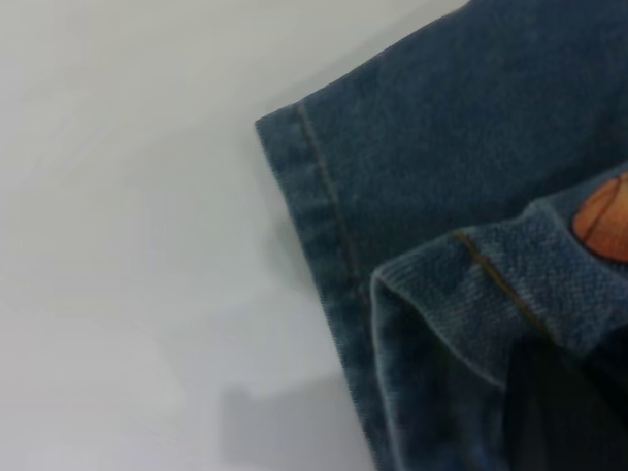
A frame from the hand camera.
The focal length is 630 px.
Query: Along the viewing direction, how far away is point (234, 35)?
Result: About 9.6 inches.
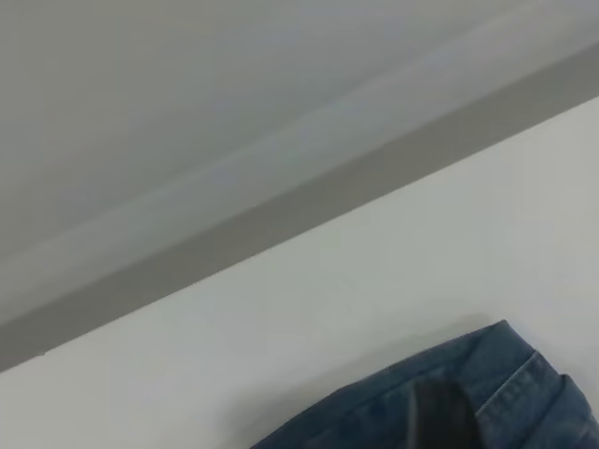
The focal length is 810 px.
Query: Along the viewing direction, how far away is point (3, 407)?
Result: About 19.6 inches.
